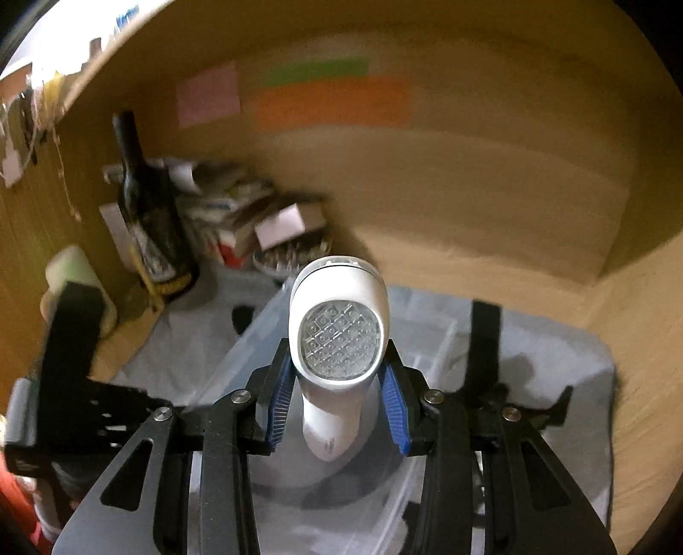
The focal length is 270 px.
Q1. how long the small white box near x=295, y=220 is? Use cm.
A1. 9.4 centimeters

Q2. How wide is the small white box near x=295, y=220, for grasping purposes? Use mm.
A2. 38 millimeters

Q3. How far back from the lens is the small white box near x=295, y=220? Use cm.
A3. 31.1 centimeters

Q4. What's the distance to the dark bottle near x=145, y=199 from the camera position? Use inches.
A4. 9.4 inches

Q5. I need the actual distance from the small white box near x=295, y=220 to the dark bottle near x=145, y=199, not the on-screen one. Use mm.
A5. 188 millimeters

